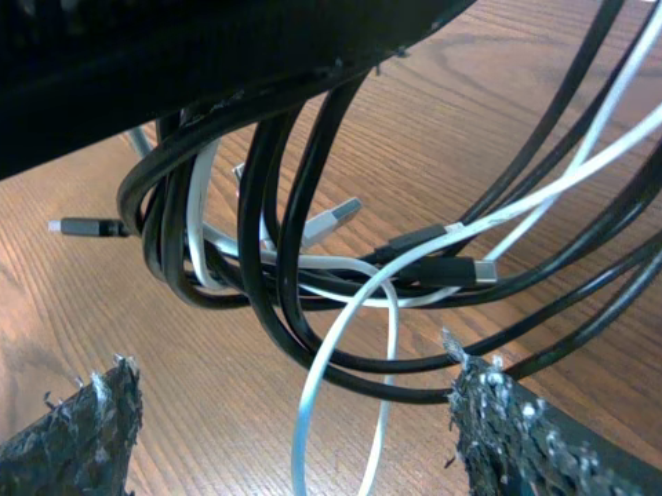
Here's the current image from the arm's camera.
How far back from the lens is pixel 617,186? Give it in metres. 0.313m
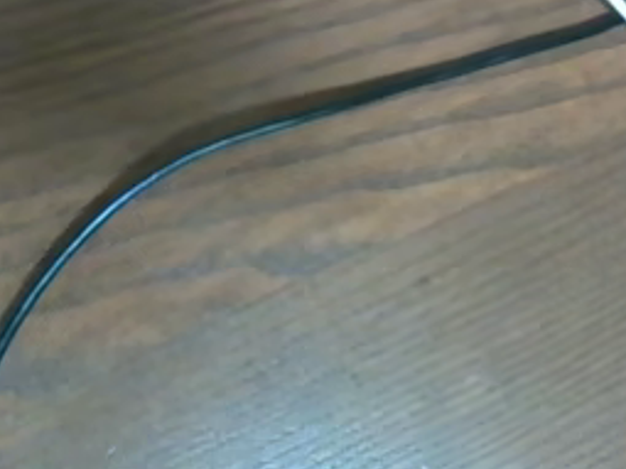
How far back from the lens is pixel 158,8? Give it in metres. 0.259m
